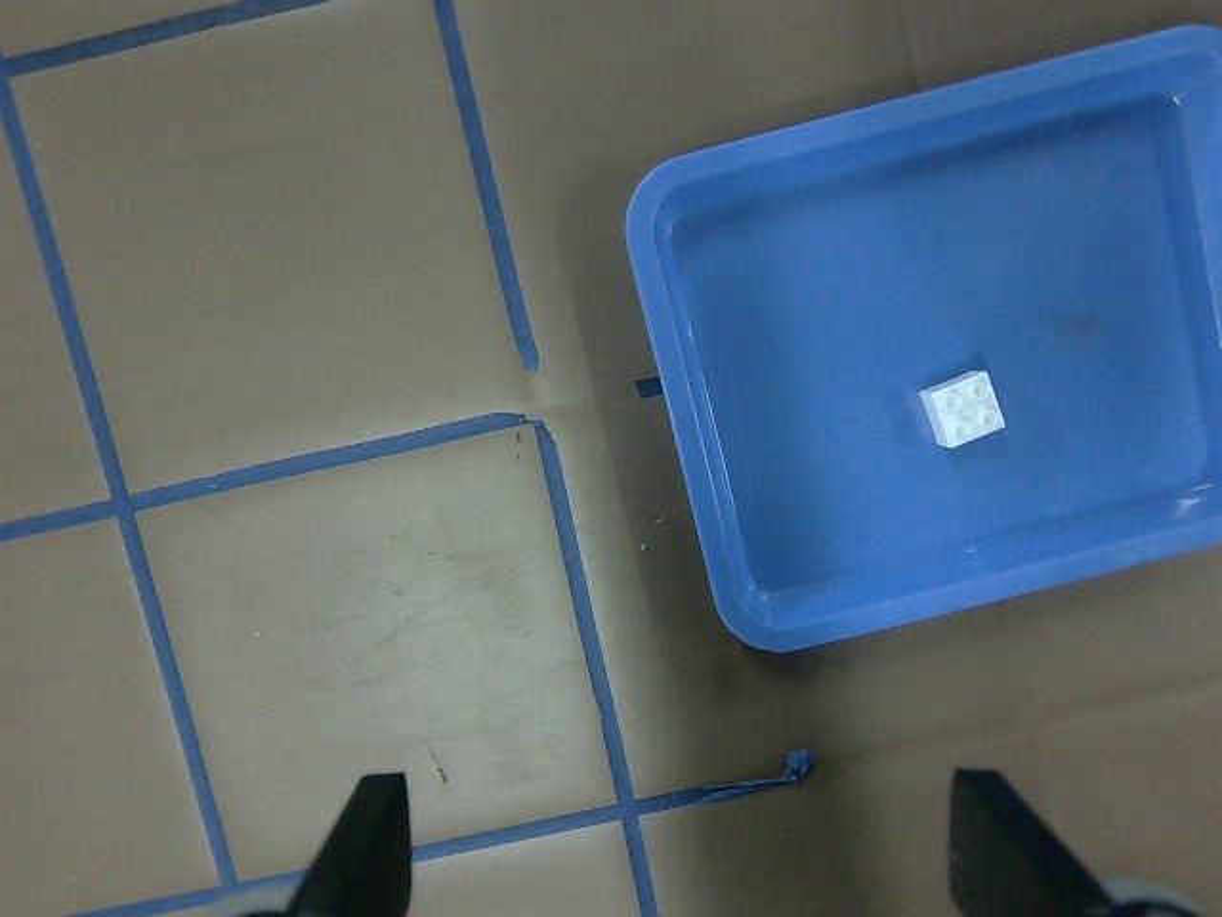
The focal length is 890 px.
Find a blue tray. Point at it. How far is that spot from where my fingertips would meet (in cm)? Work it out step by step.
Where the fingertips would meet: pixel (684, 779), depth ≈ 16.0 cm
Blue tray: pixel (1012, 224), depth ≈ 48.9 cm
Forward = object depth − fingertip depth = 48.9 − 16.0 = 32.9 cm
Right of the fingertips ≈ 20.7 cm
Down from the fingertips ≈ -18.9 cm
Straight-line distance = √(forward² + right² + down²) = √(32.9² + 20.7² + (-18.9)²) = 43.2 cm
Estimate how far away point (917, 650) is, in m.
0.517
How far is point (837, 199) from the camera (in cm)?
48.5
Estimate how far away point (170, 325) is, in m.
0.489
